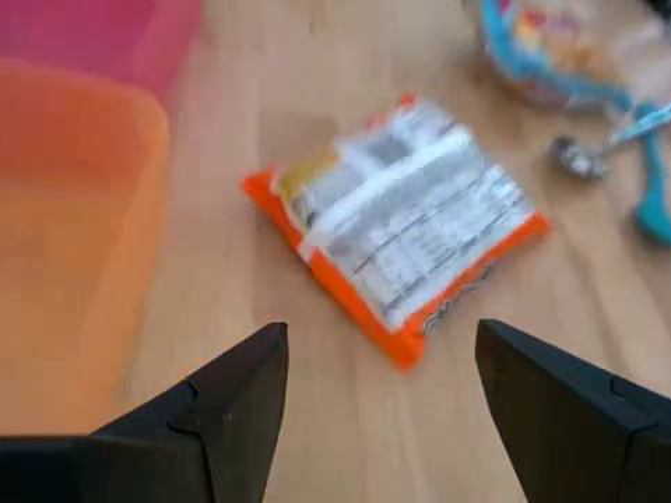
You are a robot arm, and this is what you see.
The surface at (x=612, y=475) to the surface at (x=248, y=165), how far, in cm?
Just about 22.5 centimeters.
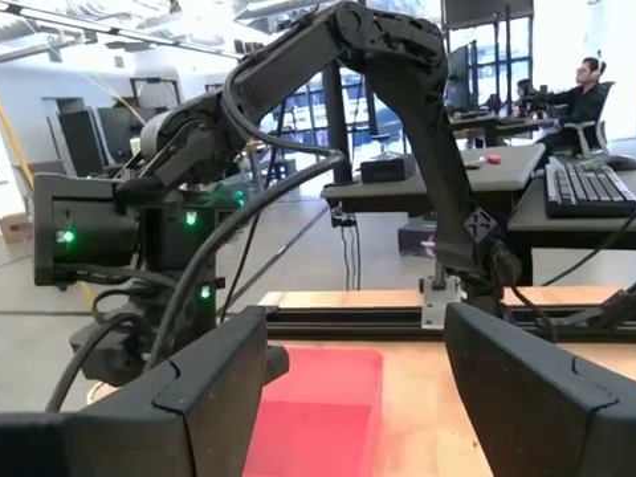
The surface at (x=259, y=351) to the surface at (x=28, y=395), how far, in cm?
Just about 266.2 centimeters.
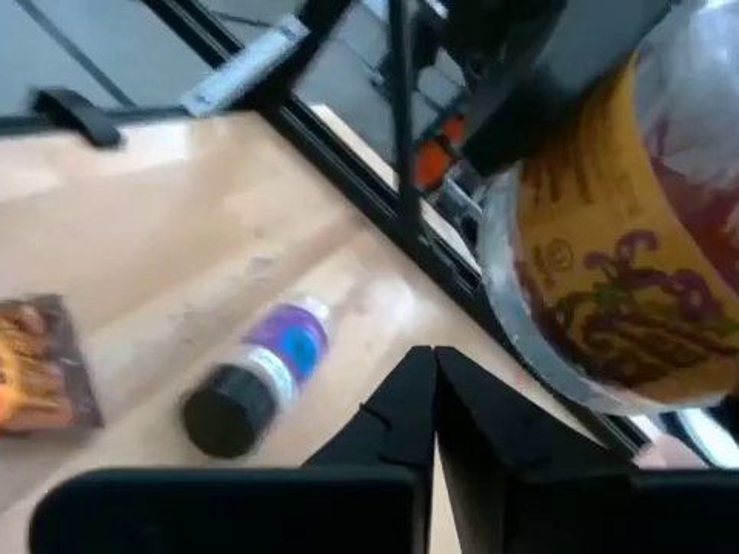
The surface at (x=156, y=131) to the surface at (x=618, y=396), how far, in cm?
Just about 43.2 centimeters.
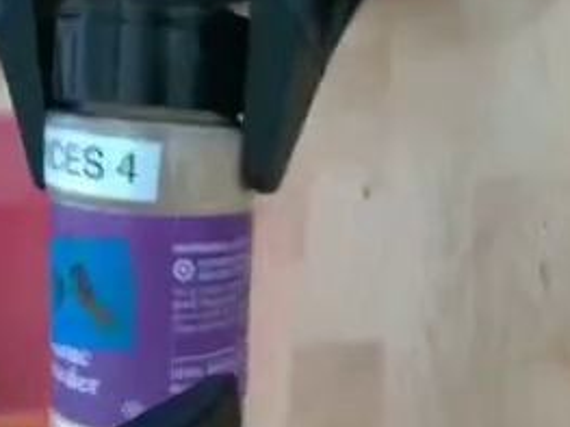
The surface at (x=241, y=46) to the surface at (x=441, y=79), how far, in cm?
Just about 29.8 centimeters.
